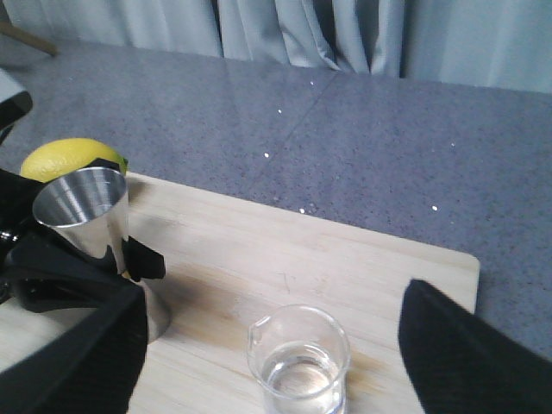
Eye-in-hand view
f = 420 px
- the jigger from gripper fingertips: 162 mm
